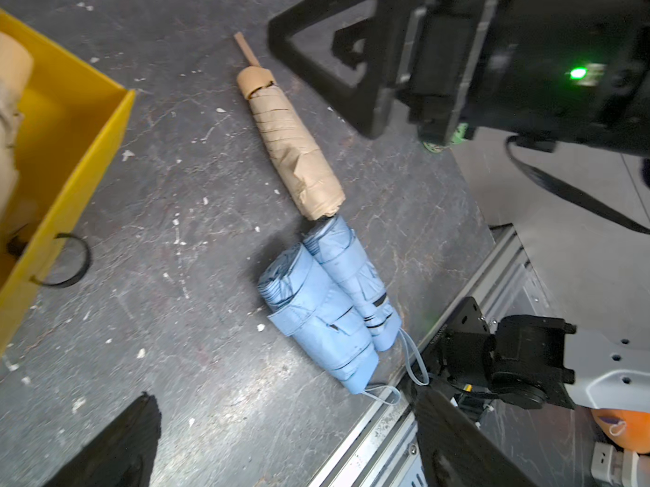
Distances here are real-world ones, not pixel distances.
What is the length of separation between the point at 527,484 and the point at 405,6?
134 millimetres

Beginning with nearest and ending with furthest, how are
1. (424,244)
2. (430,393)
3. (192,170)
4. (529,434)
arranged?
(430,393) → (192,170) → (424,244) → (529,434)

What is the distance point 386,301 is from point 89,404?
30.6 cm

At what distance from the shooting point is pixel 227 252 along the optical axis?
0.31 metres

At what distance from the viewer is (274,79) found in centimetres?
35.9

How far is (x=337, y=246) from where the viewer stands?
1.132 ft

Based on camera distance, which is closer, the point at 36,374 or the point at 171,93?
the point at 36,374

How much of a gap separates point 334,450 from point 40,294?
315mm

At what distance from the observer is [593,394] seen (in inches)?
12.54

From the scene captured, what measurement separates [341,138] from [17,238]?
0.37 meters

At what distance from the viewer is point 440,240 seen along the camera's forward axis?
1.732 ft

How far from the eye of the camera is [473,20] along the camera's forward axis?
4.71 inches

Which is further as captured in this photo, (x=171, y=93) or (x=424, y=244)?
(x=424, y=244)

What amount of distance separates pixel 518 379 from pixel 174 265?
0.38 metres

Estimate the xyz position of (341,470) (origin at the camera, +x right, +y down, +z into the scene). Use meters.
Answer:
(0.015, 0.231, 0.350)

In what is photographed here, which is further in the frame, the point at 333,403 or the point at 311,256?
the point at 333,403

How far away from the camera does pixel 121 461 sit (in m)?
0.07

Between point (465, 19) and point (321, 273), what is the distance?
23.4 cm

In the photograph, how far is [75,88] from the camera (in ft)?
0.55

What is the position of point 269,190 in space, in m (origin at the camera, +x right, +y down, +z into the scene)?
(-0.066, -0.058, 0.356)

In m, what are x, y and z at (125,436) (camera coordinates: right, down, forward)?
(-0.049, 0.044, 0.071)

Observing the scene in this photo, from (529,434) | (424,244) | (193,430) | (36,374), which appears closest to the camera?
(36,374)

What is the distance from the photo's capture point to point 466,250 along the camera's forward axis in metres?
0.56
